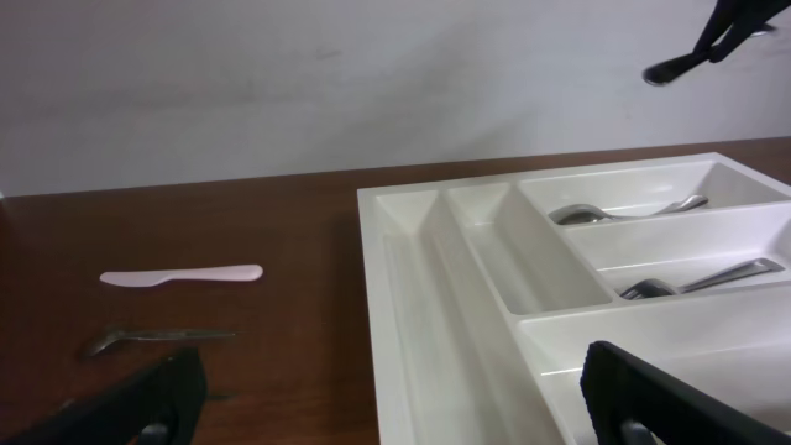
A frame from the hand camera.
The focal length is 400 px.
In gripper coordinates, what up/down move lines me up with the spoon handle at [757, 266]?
down: 5 inches

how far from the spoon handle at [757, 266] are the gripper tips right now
17 inches

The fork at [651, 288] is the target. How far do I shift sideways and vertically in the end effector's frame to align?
right: 9 inches, down: 5 inches

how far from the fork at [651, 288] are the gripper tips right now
13 inches

